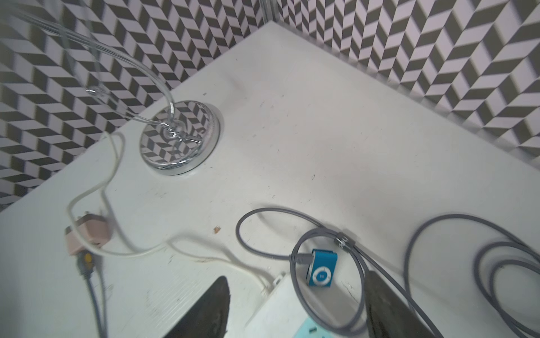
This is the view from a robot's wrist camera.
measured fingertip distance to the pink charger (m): 0.357
